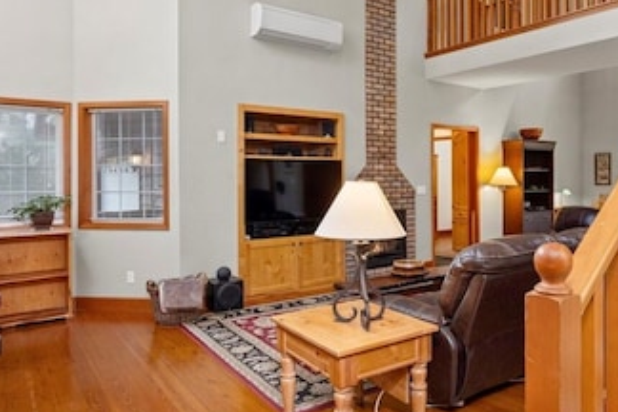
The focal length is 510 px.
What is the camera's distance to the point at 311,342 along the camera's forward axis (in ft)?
7.91

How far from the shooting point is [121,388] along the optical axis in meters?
3.49

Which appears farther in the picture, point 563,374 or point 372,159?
point 372,159

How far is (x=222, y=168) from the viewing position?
5353 millimetres

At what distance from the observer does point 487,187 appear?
7.45 m

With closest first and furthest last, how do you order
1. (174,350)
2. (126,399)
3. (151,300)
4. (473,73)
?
(126,399)
(174,350)
(151,300)
(473,73)

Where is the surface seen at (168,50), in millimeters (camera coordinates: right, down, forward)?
(-1293, -1503, 5082)

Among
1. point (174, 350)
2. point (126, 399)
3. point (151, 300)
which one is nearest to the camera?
point (126, 399)

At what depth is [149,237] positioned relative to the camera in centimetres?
525

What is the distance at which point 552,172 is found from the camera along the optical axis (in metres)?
7.98

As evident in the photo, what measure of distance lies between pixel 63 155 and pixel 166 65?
4.44 feet

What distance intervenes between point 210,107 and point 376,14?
2.55 meters

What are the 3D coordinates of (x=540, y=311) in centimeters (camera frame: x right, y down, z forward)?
(41, 19, 86)

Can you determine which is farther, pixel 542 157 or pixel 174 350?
pixel 542 157

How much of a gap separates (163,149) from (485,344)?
3635mm

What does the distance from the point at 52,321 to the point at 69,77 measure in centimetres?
228

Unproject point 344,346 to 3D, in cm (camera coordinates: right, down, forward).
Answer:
(17, 61, 229)

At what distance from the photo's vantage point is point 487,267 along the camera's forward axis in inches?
101

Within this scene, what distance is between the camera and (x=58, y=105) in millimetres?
5299

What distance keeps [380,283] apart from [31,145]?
375 centimetres

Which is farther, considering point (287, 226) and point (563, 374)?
point (287, 226)

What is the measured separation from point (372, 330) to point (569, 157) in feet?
25.9

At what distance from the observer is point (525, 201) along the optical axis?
7669 mm
